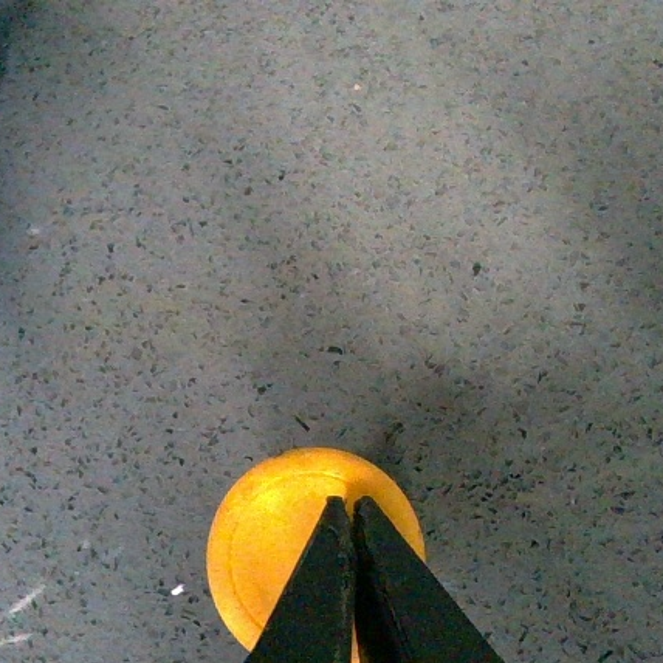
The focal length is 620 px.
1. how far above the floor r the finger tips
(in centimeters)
6.8
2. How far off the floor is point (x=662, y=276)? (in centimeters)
0.0
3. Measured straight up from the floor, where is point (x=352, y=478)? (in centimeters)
6.8
